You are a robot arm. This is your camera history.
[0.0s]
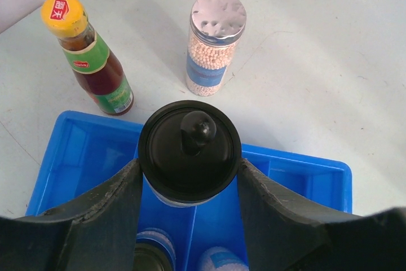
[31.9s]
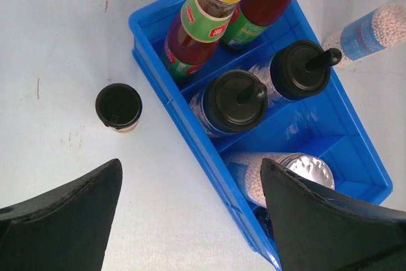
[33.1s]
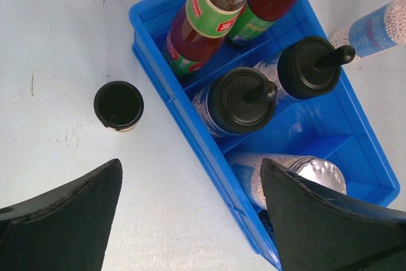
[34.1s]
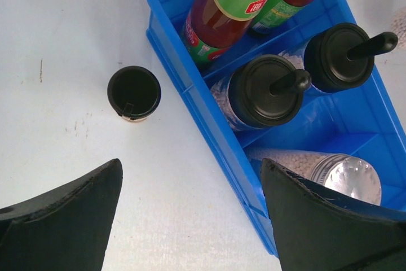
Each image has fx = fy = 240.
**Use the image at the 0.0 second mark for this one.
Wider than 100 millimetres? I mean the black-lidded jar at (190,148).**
no

